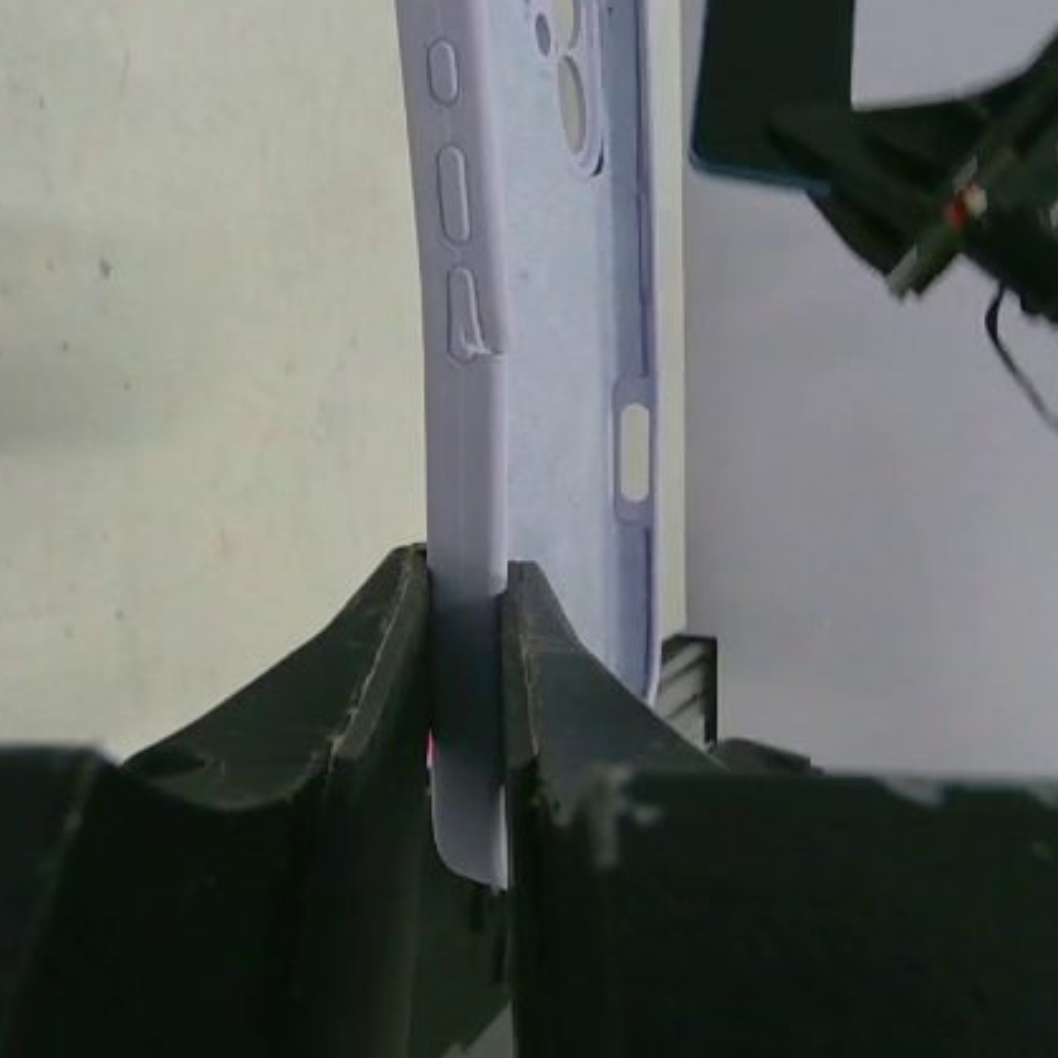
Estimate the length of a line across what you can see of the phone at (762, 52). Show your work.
True span ~ 6.9 cm
Edges: (703, 46), (851, 62)
Apparent span = sqrt((851 - 703)**2 + (62 - 46)**2) = 149 px
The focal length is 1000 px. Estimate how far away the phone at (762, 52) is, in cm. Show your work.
Distance = focal length * true span / apparent span = 1000 * 6.9 / 149 = 46.3 cm
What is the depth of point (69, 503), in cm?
31.1
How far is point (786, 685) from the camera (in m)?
0.85
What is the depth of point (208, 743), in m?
0.08
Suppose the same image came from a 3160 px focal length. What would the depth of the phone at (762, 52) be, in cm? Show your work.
Distance = focal length * true span / apparent span = 3160 * 6.9 / 149 = 146.3 cm
